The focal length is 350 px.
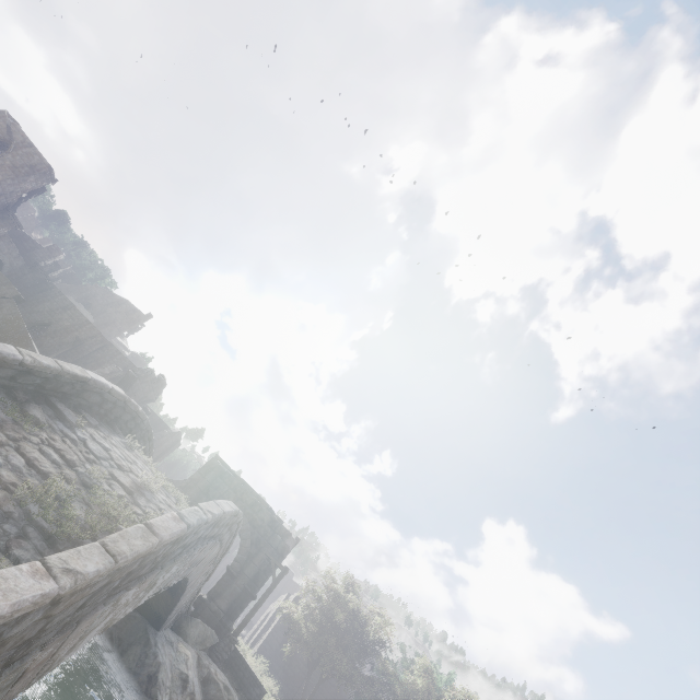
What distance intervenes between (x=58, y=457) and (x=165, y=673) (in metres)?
8.34

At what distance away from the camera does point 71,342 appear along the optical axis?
35.2m

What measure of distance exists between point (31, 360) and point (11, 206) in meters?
38.8

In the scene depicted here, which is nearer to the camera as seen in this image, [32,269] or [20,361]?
[20,361]

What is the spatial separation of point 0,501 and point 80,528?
0.88m

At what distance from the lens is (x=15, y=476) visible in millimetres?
4391

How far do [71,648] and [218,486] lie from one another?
1916 cm

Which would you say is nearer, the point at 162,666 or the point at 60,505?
the point at 60,505

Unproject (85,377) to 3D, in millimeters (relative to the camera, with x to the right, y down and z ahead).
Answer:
(-5127, 541, 6793)

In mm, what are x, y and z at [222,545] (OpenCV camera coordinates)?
(-3402, 5212, 9344)

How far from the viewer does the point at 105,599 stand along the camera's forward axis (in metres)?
4.22

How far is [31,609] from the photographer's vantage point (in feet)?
8.85

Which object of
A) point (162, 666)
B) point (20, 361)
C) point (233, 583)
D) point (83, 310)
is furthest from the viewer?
point (83, 310)

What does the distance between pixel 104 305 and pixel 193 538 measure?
7849 cm

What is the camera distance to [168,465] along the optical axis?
6138 cm

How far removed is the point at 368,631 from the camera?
26844 millimetres

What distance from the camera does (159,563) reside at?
16.9 feet

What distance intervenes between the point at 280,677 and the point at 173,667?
2671cm

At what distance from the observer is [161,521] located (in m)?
4.65

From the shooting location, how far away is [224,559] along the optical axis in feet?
229

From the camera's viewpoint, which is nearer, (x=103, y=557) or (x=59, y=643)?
(x=103, y=557)

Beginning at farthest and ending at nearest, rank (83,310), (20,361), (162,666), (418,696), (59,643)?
(83,310), (418,696), (162,666), (20,361), (59,643)

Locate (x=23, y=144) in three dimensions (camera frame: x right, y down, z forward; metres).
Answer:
(-28.31, -17.78, 30.34)
